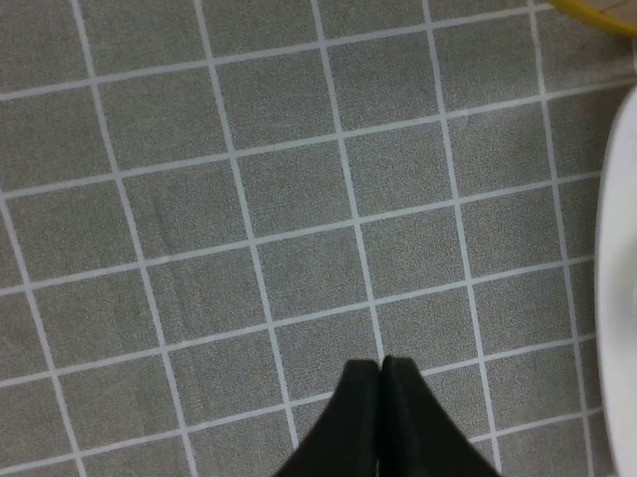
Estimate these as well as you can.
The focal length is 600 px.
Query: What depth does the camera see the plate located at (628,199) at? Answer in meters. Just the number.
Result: 0.273
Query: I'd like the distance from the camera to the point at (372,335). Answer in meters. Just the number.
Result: 0.282
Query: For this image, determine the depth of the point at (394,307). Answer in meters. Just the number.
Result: 0.281
